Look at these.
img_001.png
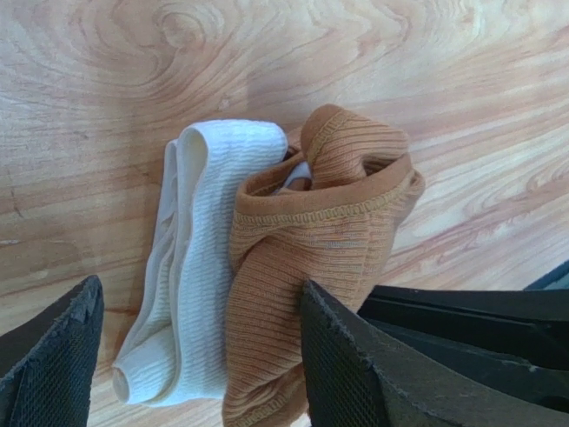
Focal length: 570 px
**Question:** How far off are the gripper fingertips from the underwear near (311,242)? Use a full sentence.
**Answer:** The distance from the fingertips to the underwear near (311,242) is 3.2 cm.

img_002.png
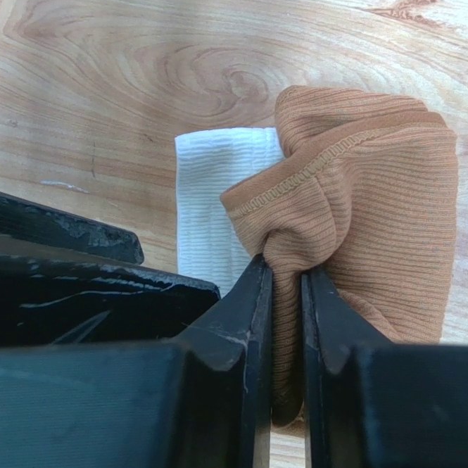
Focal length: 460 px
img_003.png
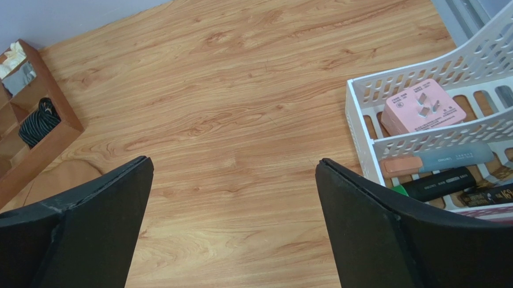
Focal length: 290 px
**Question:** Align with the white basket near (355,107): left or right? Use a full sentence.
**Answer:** In the photo, the white basket near (355,107) is found to the right of the gripper.

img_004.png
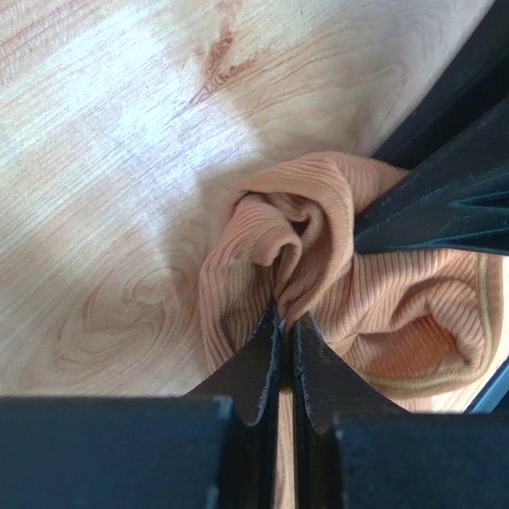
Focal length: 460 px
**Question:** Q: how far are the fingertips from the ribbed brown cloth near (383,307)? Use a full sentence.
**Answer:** From the fingertips, the distance to the ribbed brown cloth near (383,307) comes to 3.1 cm.

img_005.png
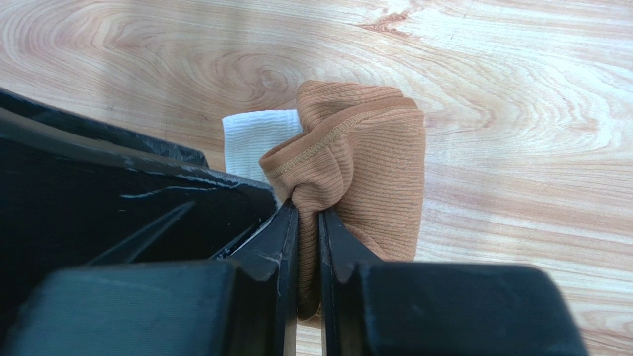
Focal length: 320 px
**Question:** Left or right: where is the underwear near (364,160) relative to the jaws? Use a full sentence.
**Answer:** From the hand's current position, the underwear near (364,160) is to the right.

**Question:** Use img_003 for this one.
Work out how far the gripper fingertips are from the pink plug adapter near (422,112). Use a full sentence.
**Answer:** The Euclidean distance from the gripper fingertips to the pink plug adapter near (422,112) is 28.6 cm.

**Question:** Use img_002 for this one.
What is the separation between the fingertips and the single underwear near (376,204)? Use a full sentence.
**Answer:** From the fingertips, the distance to the single underwear near (376,204) comes to 4.0 cm.

